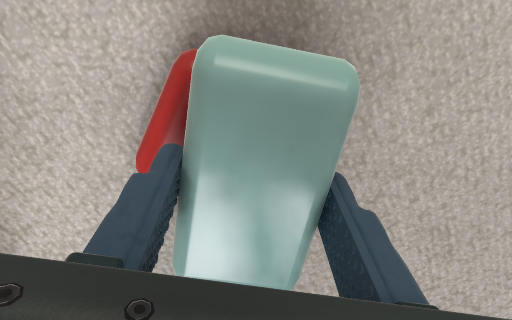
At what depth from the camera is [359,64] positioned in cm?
17.0

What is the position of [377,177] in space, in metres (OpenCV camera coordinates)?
(0.073, 0.010, 0.200)

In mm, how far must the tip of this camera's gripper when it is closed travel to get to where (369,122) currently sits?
78

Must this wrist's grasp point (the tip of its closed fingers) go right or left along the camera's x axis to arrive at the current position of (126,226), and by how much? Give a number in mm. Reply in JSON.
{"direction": "left", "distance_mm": 33}

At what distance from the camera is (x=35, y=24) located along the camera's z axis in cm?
15.8

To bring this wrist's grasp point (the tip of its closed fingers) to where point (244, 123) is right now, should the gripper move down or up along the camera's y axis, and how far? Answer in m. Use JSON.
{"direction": "up", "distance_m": 0.020}

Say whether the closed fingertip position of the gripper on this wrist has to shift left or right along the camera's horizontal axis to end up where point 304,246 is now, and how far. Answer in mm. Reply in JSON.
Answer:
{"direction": "right", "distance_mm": 22}

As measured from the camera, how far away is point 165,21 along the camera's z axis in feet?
0.52

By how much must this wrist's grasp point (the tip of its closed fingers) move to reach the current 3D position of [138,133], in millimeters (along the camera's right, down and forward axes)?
(-63, -22, 31)

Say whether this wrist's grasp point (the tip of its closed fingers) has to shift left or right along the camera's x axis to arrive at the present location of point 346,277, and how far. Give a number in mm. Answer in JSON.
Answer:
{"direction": "right", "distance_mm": 31}

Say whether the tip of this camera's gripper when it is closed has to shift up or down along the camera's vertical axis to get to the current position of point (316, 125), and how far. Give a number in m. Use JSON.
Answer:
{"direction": "up", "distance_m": 0.020}

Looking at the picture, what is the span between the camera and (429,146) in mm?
192

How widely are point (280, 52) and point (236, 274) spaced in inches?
3.65

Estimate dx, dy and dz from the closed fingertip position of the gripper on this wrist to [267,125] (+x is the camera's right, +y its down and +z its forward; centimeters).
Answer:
(0.6, -2.0, -3.8)

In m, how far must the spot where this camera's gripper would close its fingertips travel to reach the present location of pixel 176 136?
0.04

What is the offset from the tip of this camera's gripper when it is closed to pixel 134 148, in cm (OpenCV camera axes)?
(-6.6, -1.4, 3.5)

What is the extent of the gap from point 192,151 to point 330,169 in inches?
2.01

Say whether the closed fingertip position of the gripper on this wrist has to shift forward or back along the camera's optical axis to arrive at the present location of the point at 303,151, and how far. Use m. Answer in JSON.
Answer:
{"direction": "back", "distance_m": 0.034}

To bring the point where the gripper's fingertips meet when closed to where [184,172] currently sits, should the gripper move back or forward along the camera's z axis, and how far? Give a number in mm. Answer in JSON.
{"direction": "back", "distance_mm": 26}
